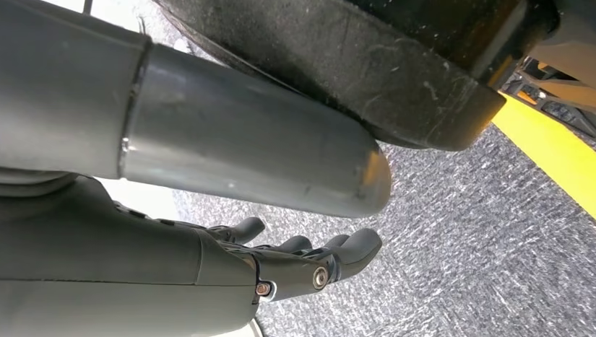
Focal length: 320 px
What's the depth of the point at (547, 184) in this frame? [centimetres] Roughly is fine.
31 cm
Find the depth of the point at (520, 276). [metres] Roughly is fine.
0.32 m
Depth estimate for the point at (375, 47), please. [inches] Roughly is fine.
2 in
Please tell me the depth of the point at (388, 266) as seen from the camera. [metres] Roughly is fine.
0.40 m
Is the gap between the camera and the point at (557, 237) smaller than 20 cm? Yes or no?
no
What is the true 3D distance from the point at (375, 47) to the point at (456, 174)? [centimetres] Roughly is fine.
34 cm
